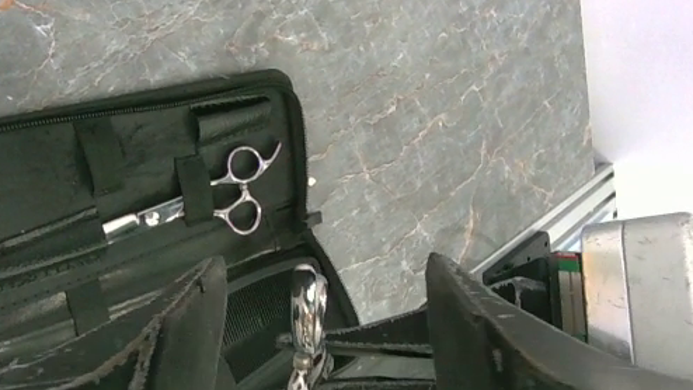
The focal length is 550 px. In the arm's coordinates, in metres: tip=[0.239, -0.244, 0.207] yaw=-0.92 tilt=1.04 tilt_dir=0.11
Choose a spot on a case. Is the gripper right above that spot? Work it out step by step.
Case: at (10, 197)
Where the gripper would land: (97, 223)
Gap right in the picture: about -0.041 m
Gap up in the picture: about 0.015 m
Picture right, in the arm's axes = (cos(yaw), sin(yaw)) = (cos(-0.92), sin(-0.92)) = (0.606, -0.796)
Picture up, in the arm's axes = (-sin(yaw), cos(yaw)) = (0.796, 0.606)
Move = gap right * picture right + gap up * picture up = -0.041 * (0.606, -0.796) + 0.015 * (0.796, 0.606) = (-0.013, 0.042) m
Goal = tip + move = (0.239, -0.244) + (-0.013, 0.042) = (0.226, -0.202) m
Length of the move = sqrt((-0.013)^2 + 0.042^2) = 0.044 m
Lined up (within 0.02 m)? 0.044 >= 0.02, so no
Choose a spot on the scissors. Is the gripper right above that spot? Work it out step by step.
Scissors: at (132, 223)
Where the gripper would land: (97, 223)
Gap right in the picture: about 0.018 m
Gap up in the picture: about -0.001 m
Picture right, in the arm's axes = (cos(yaw), sin(yaw)) = (cos(-0.92), sin(-0.92)) = (0.606, -0.796)
Picture up, in the arm's axes = (-sin(yaw), cos(yaw)) = (0.796, 0.606)
Move = gap right * picture right + gap up * picture up = 0.018 * (0.606, -0.796) + (-0.001) * (0.796, 0.606) = (0.010, -0.015) m
Goal = tip + move = (0.239, -0.244) + (0.010, -0.015) = (0.249, -0.259) m
Length of the move = sqrt(0.010^2 + (-0.015)^2) = 0.018 m
Lined up (within 0.02 m)? 0.018 < 0.02, so yes
